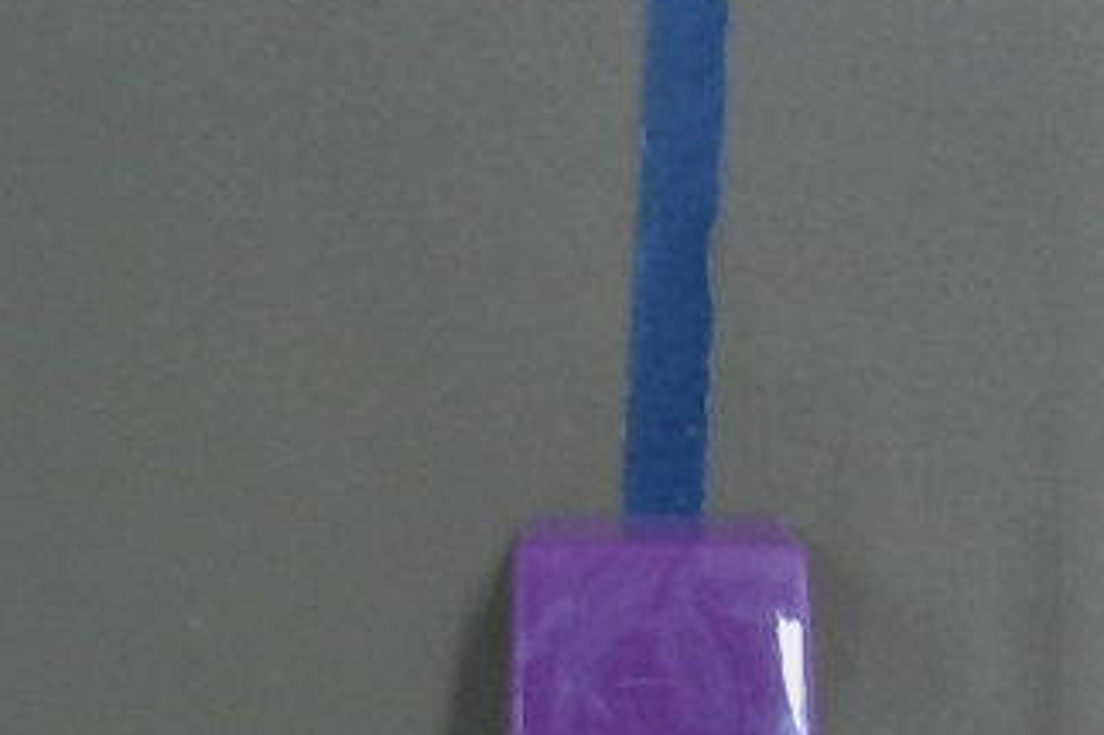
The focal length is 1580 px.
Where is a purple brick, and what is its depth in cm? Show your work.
Position in the image: (661, 630)
Edges: (514, 712), (811, 712)
Span in pixels = 811 − 514 = 297 px
Real span ≈ 3.0 cm
Depth = focal length × real span ÷ span in pixels = 1580 × 3.0 ÷ 297 = 16.0 cm
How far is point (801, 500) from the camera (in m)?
0.189
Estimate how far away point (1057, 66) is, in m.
0.186
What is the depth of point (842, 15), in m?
0.187
